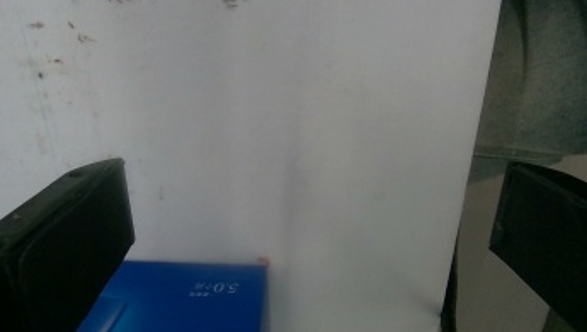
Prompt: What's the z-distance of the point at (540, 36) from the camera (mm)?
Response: 336

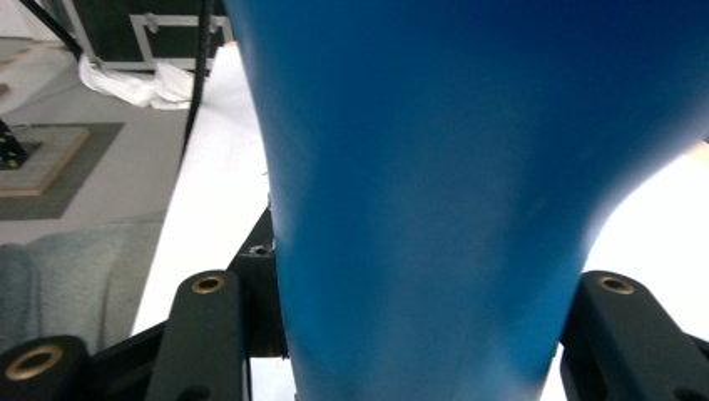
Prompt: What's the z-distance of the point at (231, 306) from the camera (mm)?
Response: 69

